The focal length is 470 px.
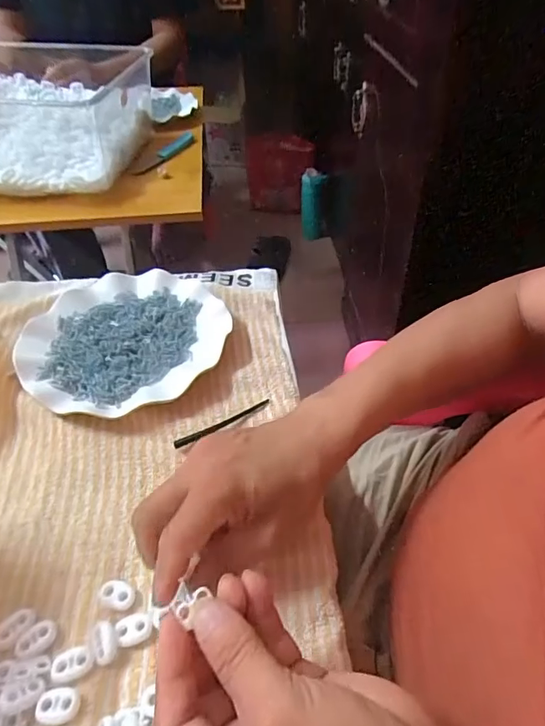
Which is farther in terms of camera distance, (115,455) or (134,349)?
(134,349)

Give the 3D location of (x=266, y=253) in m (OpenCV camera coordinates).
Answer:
(-0.017, -0.346, 1.435)

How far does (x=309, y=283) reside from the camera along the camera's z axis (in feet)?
4.680

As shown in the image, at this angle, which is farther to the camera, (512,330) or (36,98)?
(36,98)

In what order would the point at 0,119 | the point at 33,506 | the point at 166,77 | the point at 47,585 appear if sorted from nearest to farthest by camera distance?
the point at 47,585 < the point at 33,506 < the point at 0,119 < the point at 166,77

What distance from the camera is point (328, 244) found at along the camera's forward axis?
1.465m

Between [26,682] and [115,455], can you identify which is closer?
[26,682]

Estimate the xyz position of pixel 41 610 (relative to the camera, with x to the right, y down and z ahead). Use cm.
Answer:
(-14.1, 15.1, 32.0)

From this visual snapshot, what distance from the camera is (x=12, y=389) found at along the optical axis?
0.429m

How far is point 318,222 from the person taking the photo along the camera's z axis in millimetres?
1410

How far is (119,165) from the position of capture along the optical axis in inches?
27.04

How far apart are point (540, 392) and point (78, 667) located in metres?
0.363

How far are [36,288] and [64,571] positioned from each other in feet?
1.053

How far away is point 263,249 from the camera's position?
141.7 centimetres

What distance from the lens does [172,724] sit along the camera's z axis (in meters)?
0.220

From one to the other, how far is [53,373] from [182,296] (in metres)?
0.142

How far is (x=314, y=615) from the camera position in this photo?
0.307m

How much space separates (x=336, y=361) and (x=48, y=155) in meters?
0.733

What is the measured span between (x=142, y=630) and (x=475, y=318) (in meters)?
0.320

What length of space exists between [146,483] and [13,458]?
10.7cm

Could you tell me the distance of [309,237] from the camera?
1466 mm

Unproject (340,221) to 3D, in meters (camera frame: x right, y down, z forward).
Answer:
(0.211, -0.445, 1.411)

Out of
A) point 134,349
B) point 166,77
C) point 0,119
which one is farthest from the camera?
point 166,77
